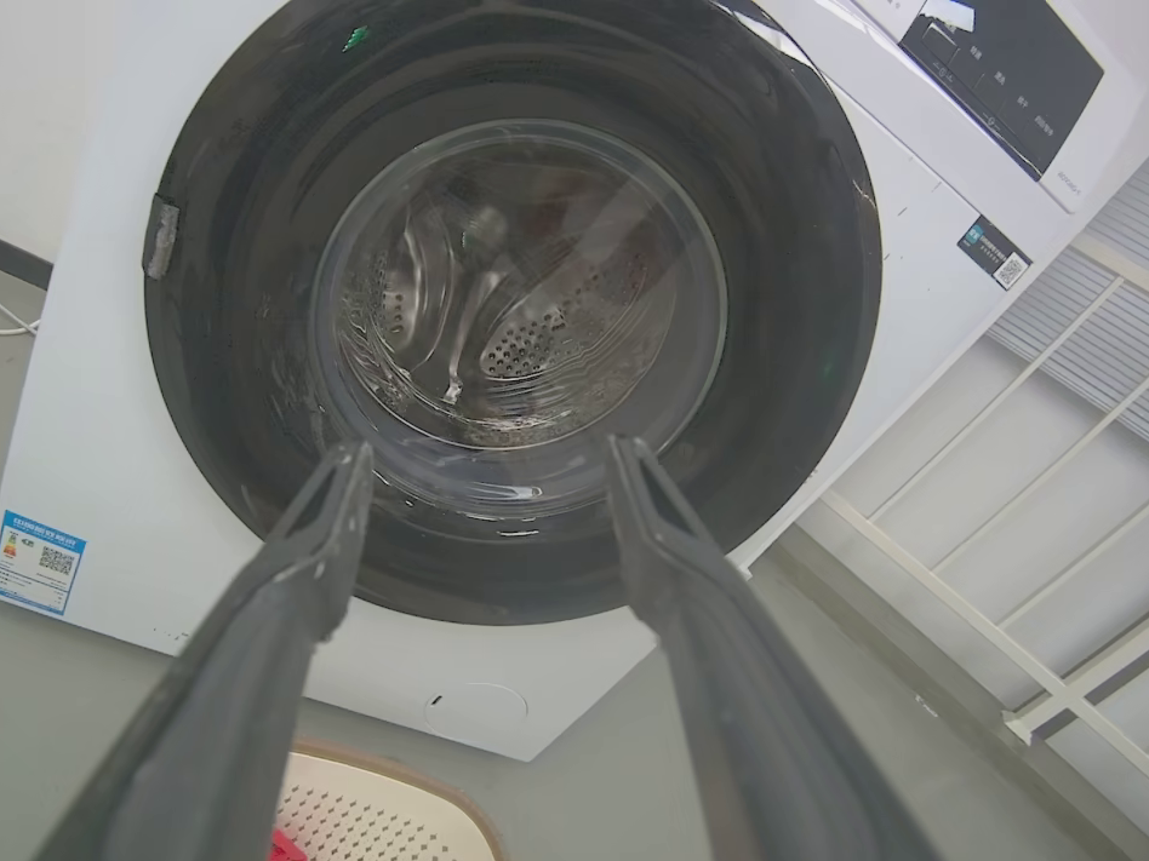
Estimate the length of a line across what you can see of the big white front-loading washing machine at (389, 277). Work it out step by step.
Actual span ~ 61.9 cm
Edges: (75, 196), (900, 410)
Span in pixels = sqrt((900 - 75)**2 + (410 - 196)**2) = 852 px
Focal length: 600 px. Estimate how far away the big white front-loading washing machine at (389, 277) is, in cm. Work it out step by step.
Distance from the camera = focal length * actual span / span in pixels = 600 * 61.9 / 852 = 43.6 cm
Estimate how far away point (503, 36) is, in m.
0.323
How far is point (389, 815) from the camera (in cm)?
50.3
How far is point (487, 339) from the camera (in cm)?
48.7
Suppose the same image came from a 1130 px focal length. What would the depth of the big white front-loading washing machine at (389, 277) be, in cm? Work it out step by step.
Distance from the camera = focal length * actual span / span in pixels = 1130 * 61.9 / 852 = 82.1 cm
